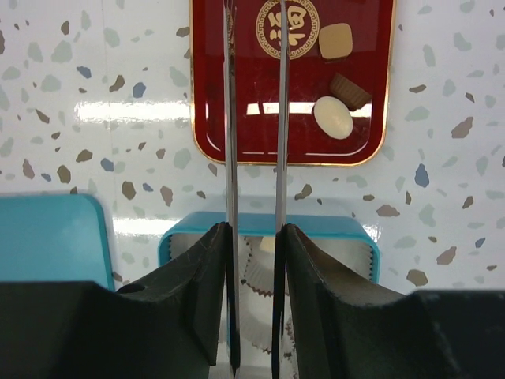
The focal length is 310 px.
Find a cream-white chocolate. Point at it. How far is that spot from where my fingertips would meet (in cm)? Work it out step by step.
Where the fingertips would meet: pixel (255, 231), depth ≈ 14.9 cm
Cream-white chocolate: pixel (334, 118), depth ≈ 26.1 cm
Forward = object depth − fingertip depth = 26.1 − 14.9 = 11.2 cm
Right of the fingertips ≈ 6.5 cm
Down from the fingertips ≈ -8.1 cm
Total distance = √(forward² + right² + down²) = √(11.2² + 6.5² + (-8.1)²) = 15.3 cm
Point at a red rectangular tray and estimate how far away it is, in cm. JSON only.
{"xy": [368, 17], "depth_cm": 26.2}
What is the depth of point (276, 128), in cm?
28.6
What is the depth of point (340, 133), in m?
0.265
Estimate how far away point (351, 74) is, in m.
0.271
